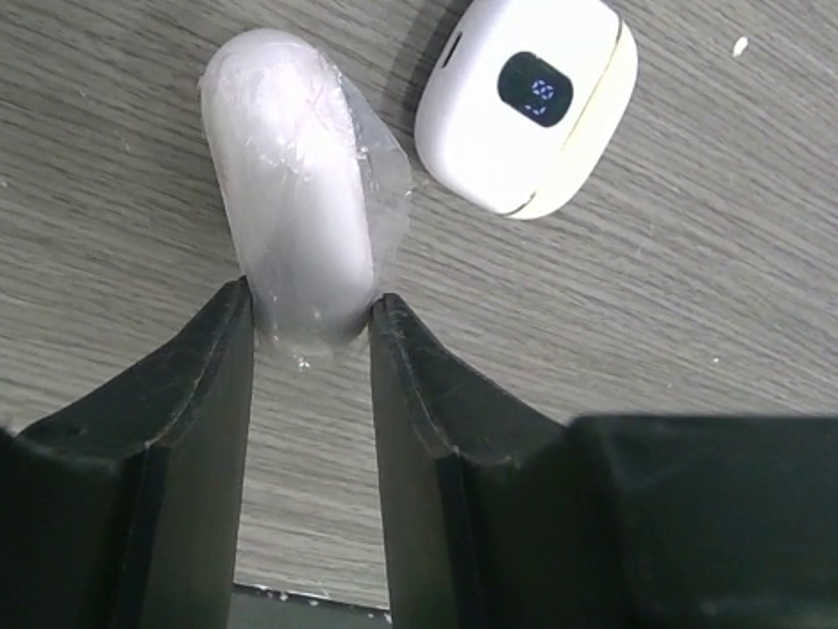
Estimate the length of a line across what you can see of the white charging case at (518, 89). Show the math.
Physical size: about 4.4 cm
Edges: (444, 50), (610, 138)
Size in pixels = sqrt((610 - 444)^2 + (138 - 50)^2) = 188 px
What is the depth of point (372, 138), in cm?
13.9
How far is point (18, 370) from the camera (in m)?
0.156
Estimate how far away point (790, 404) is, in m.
0.235
